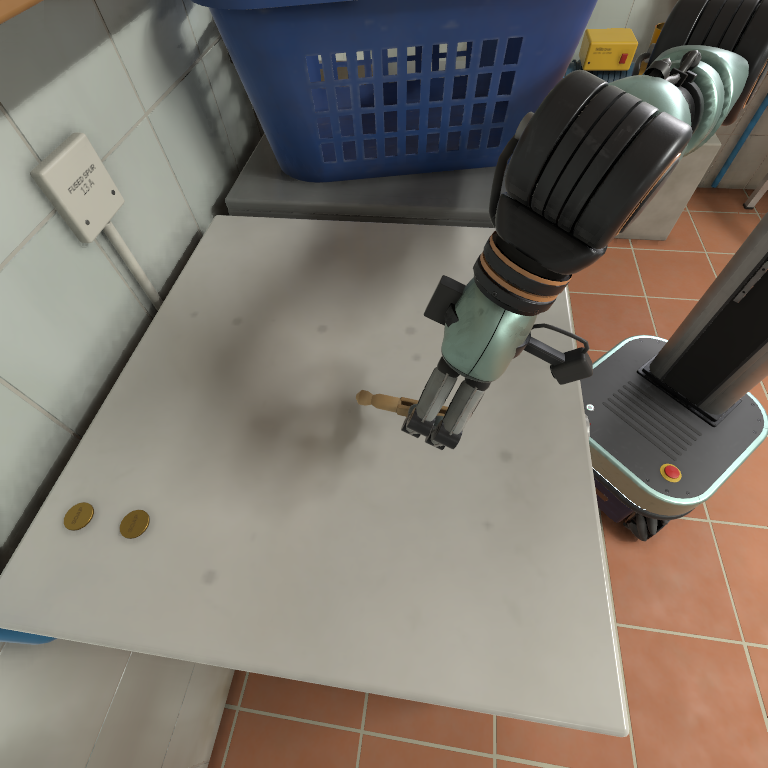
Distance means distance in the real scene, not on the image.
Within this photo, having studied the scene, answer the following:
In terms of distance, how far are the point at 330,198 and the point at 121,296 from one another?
357 millimetres

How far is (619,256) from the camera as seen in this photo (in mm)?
1857

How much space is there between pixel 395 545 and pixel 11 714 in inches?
18.70

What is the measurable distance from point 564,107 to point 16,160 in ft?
1.650

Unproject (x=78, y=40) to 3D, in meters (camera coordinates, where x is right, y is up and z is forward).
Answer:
(-0.340, 0.382, 0.477)

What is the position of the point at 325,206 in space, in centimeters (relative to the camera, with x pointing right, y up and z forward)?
(-9.8, 29.6, 71.6)

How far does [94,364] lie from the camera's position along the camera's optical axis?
0.540 m

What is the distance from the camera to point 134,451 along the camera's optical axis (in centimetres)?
46.5

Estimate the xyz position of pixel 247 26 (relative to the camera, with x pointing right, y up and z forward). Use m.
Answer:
(-0.172, 0.449, 0.539)

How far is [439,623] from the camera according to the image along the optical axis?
35.9 centimetres

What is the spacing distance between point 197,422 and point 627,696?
115.9 centimetres

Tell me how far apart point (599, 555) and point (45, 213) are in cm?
65.1

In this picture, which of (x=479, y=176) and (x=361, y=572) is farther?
(x=479, y=176)

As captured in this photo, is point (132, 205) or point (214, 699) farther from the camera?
point (214, 699)

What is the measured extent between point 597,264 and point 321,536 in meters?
1.850

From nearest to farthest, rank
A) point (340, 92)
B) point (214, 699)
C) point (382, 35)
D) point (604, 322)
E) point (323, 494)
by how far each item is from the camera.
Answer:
point (323, 494) < point (382, 35) < point (340, 92) < point (214, 699) < point (604, 322)

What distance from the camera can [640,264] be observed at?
1823 millimetres

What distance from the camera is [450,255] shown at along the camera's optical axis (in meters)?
0.623

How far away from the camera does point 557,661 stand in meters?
0.341

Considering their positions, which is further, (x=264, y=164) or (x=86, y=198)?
(x=264, y=164)

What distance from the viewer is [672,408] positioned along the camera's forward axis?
1142 millimetres

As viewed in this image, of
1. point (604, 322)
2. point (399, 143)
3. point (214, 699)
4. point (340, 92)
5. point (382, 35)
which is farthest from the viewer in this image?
point (604, 322)

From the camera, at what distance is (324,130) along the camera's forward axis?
2.775ft
